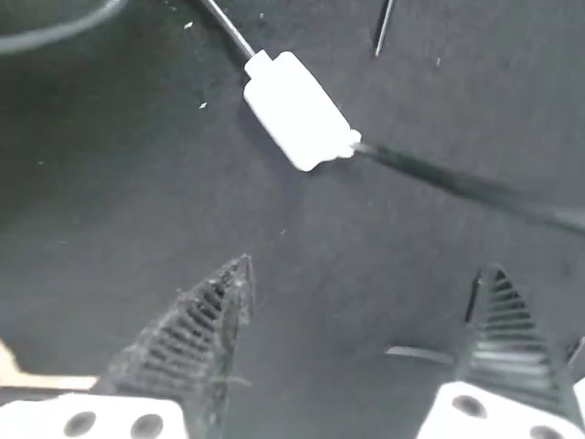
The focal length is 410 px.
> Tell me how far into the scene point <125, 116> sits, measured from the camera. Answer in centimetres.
19.8
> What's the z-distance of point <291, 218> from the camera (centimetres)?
22.1
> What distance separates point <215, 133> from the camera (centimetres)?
20.7
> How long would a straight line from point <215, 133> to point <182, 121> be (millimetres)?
17
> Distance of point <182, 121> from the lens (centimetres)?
20.3
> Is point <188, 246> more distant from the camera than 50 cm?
no
